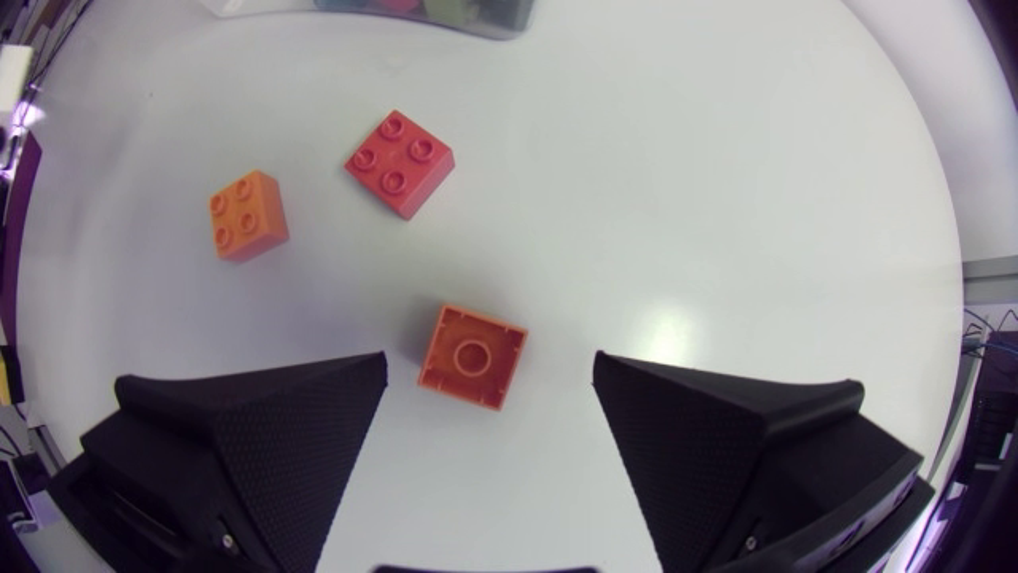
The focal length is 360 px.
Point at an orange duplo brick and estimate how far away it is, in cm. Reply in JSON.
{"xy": [474, 349], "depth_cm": 12.6}
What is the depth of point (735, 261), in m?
0.151
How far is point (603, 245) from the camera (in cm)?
15.0
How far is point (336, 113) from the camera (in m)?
0.151
